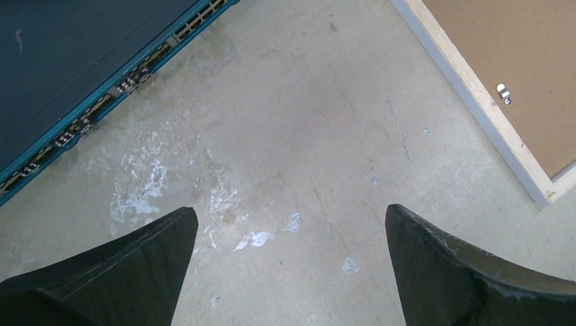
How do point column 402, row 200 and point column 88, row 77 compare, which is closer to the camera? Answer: The closer one is point column 88, row 77.
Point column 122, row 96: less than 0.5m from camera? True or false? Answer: true
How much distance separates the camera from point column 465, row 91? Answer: 0.317m or so.
